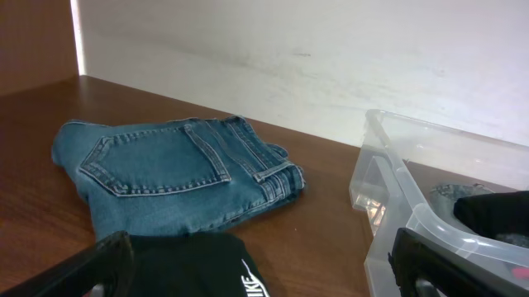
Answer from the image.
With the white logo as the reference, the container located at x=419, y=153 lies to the right in the picture.
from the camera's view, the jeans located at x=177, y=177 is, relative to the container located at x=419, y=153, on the left.
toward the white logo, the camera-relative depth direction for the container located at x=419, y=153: closer
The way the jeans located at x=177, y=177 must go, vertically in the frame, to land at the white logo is down.
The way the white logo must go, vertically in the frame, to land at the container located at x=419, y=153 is up.
